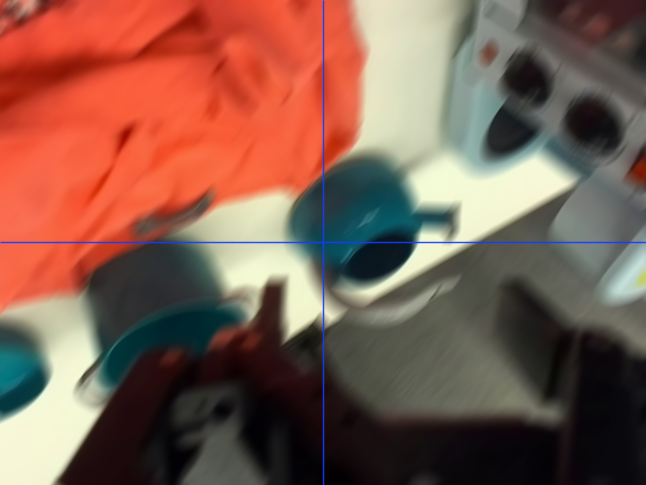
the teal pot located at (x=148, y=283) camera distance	35.7 cm.
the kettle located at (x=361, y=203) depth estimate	41.8 cm.
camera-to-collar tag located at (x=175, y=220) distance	37.6 cm.
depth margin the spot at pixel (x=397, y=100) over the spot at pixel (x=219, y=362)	30.5 cm.
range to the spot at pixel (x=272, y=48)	25.7 cm.
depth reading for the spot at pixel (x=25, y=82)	25.4 cm.
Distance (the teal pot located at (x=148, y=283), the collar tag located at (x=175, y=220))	5.4 cm.
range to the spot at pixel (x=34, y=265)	33.7 cm.
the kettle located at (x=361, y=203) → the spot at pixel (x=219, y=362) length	31.1 cm.
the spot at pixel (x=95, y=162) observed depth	29.5 cm.
